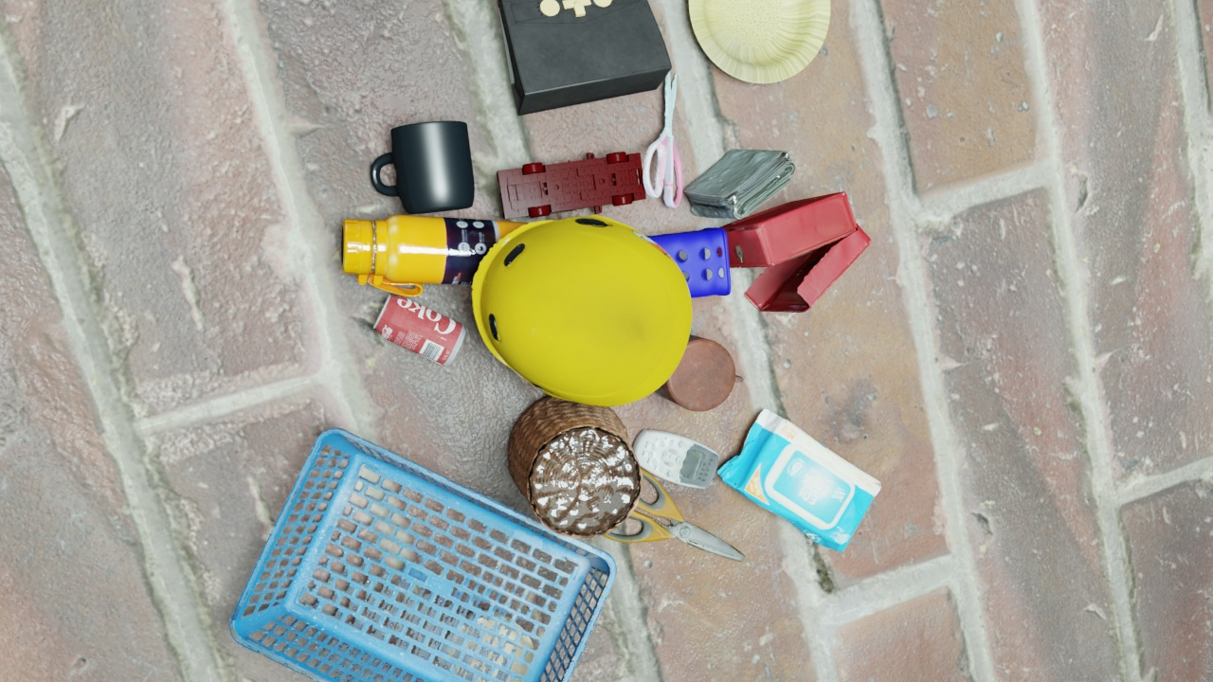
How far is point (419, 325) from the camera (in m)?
0.982
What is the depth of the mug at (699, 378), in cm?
107.2
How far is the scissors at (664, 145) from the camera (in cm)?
104.7
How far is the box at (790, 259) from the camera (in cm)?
105.6
